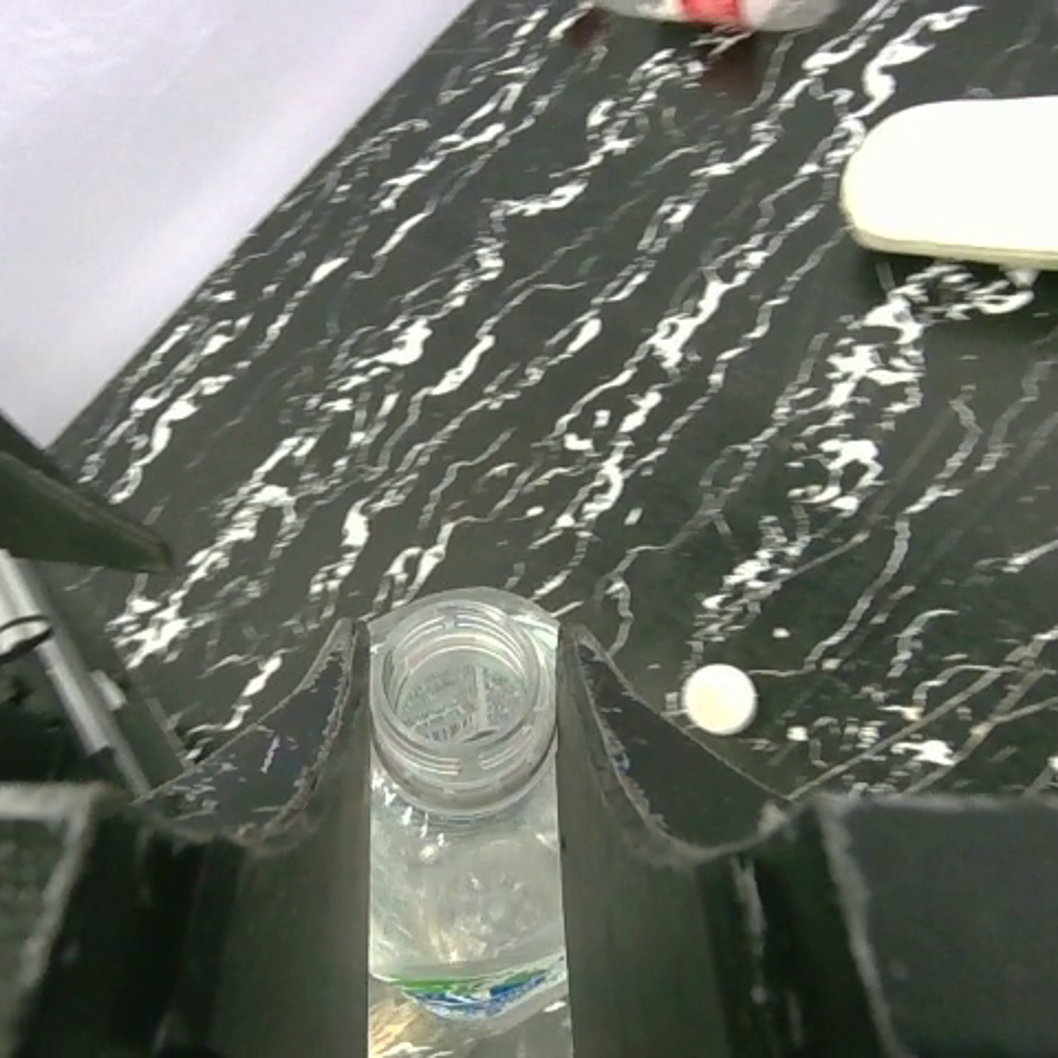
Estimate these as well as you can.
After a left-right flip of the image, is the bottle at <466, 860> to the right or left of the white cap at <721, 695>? right
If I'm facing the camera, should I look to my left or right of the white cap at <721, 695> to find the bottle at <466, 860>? right
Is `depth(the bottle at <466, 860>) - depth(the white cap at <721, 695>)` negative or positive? negative
